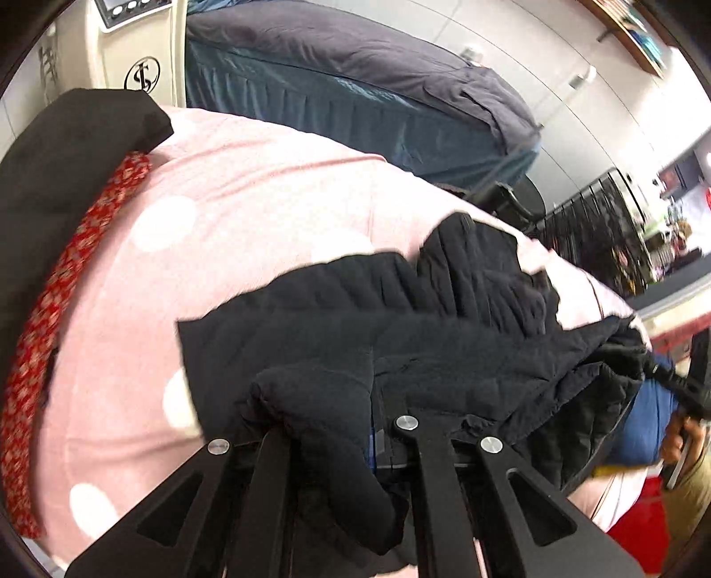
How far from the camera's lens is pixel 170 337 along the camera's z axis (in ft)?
0.652

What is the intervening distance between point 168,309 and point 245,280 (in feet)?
0.262

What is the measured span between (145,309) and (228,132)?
0.857 feet

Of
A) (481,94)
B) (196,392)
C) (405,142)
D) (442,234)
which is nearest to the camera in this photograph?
(196,392)

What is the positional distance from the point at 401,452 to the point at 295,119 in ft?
3.470

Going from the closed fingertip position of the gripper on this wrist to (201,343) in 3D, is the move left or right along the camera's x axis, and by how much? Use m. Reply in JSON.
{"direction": "left", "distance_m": 0.126}

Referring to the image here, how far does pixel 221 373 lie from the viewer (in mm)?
188

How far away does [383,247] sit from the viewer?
30.5cm

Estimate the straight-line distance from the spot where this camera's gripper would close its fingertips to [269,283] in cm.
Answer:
14.0

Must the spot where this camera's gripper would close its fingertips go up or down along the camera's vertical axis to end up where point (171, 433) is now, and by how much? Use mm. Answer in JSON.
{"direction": "down", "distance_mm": 75}

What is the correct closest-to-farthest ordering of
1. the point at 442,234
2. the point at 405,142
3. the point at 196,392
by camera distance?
the point at 196,392
the point at 442,234
the point at 405,142

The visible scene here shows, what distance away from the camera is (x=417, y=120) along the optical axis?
663 millimetres

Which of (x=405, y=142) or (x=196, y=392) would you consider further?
(x=405, y=142)

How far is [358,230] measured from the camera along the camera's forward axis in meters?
0.302

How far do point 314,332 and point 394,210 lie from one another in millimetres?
205

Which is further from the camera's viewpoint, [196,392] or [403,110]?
[403,110]

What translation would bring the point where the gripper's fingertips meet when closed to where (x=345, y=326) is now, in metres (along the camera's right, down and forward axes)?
(-0.008, -0.015, 0.079)

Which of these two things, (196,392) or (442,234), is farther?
(442,234)

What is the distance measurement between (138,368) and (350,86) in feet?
2.824

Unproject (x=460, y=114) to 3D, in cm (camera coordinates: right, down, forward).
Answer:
(27.9, -50.2, 57.7)

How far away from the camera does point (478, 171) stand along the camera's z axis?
0.754 meters

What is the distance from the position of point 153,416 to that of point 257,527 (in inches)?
8.01

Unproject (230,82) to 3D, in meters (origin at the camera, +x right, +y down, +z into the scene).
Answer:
(-0.488, -0.841, 0.724)

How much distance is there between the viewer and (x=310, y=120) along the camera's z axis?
80.7cm

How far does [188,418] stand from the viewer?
0.591ft

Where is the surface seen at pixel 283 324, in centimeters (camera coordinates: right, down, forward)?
(-5.6, 1.8, 20.7)

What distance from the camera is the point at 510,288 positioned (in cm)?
25.0
